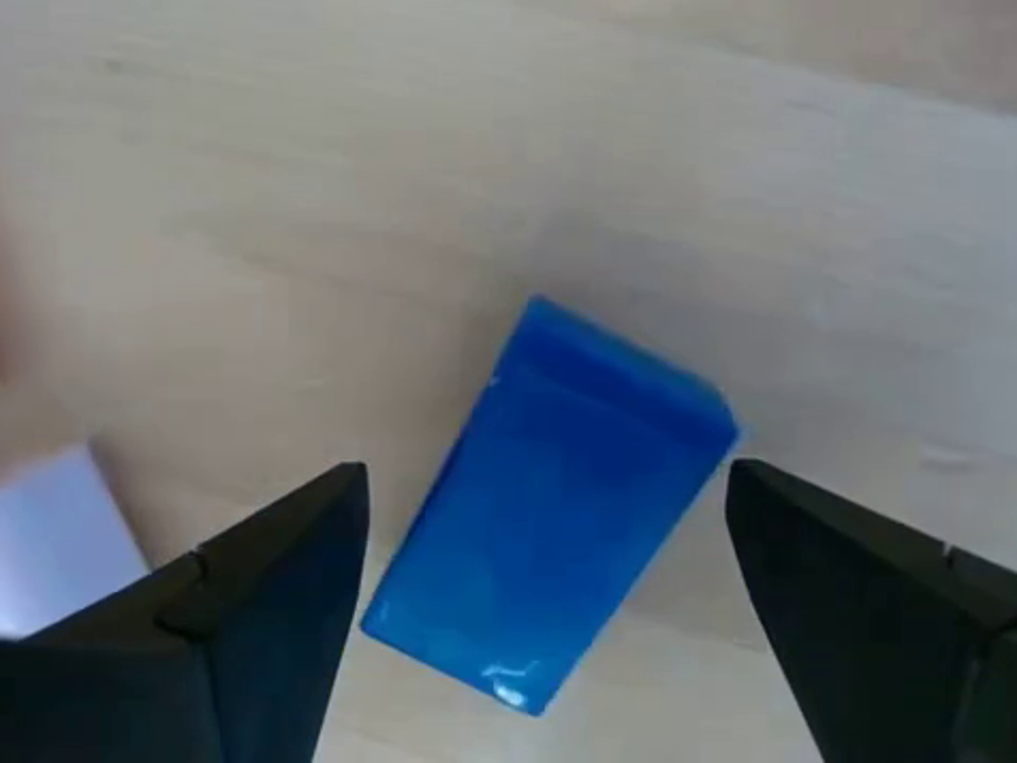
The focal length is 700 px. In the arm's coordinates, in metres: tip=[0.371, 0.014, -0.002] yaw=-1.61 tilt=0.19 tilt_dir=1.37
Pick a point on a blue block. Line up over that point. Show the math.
Blue block: pixel (550, 496)
Spot straight below the gripper: (558, 492)
Error right in the image ≈ -0.001 m
Error up in the image ≈ 0.001 m
Image right, in the arm's axes = (cos(yaw), sin(yaw)) = (cos(-1.61), sin(-1.61)) = (-0.039, -0.999)
Image up, in the arm's axes = (-sin(yaw), cos(yaw)) = (0.999, -0.039)
Move = error right × image right + error up × image up = -0.001 × (-0.039, -0.999) + 0.001 × (0.999, -0.039) = (0.001, 0.001) m
Target = tip + move = (0.371, 0.014) + (0.001, 0.001) = (0.372, 0.015) m
Distance to move = √(0.001² + 0.001²) = 0.001 m
Lined up before moving (within 0.02 m)? 0.001 < 0.02, so yes
